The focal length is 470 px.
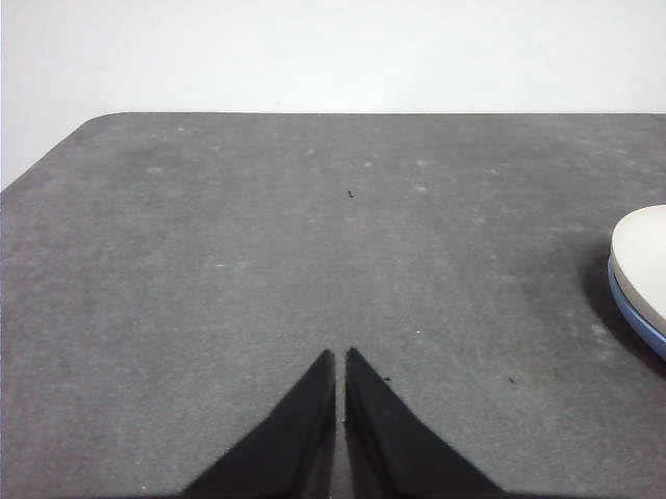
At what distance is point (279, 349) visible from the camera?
29.2 cm

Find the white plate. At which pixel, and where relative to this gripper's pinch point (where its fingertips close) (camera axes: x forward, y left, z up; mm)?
(644,261), offset (233, -227, 21)

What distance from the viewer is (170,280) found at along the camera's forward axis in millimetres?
350

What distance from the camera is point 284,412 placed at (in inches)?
3.53

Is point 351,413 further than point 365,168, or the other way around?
point 365,168

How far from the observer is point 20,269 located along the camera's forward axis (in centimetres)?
35.4

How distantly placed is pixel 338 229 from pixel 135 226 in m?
0.177

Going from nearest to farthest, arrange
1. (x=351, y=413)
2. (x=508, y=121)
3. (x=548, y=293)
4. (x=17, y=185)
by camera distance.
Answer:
1. (x=351, y=413)
2. (x=548, y=293)
3. (x=17, y=185)
4. (x=508, y=121)

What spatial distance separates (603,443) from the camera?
243 millimetres

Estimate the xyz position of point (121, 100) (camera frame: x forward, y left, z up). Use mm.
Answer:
(671, 310, 212)

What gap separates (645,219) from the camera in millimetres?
367

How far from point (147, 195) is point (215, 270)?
0.155m

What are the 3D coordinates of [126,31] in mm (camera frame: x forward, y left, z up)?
(628, 283, 289)

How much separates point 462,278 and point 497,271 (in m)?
0.032

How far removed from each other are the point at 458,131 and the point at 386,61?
5.70 inches

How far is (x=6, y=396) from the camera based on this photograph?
0.842 feet

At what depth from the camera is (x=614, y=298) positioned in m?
0.346

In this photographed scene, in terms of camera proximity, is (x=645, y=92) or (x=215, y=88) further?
(x=645, y=92)
